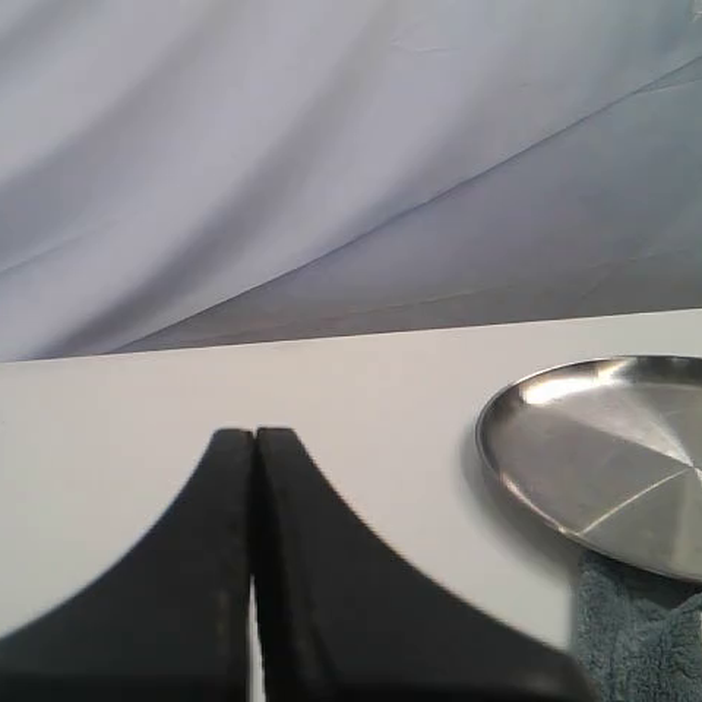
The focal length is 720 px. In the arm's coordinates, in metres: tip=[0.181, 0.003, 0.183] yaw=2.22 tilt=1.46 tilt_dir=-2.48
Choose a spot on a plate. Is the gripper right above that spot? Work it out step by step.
Plate: pixel (616, 462)
Going straight down, the gripper lands: below the image
Gap right in the image ≈ 0.211 m
Gap up in the image ≈ 0.276 m
Image right, in the arm's axes = (cos(yaw), sin(yaw)) = (cos(2.22), sin(2.22)) = (-0.605, 0.797)
Image up, in the arm's axes = (-sin(yaw), cos(yaw)) = (-0.797, -0.605)
Move = gap right · image right + gap up · image up = 0.211 · (-0.605, 0.797) + 0.276 · (-0.797, -0.605) = (-0.348, 0.001) m
New position = tip + move = (0.181, 0.003) + (-0.348, 0.001) = (-0.167, 0.004) m
Distance to move = √((-0.348)² + 0.001²) = 0.348 m
Lined up (within 0.02 m)? 0.348 ≥ 0.02, so no
